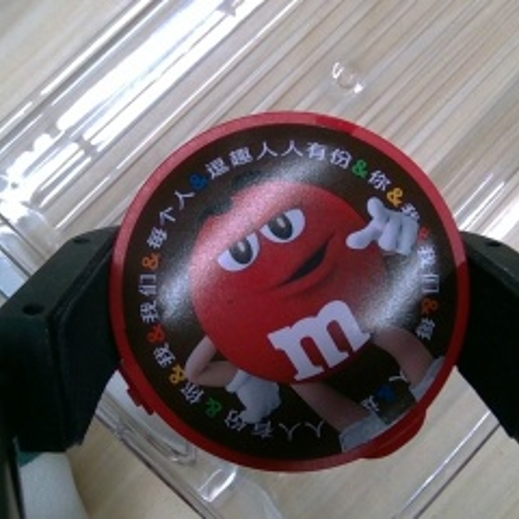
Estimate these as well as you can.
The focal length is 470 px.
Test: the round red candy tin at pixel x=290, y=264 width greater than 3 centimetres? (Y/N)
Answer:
Y
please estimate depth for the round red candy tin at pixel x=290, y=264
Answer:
7.5 centimetres
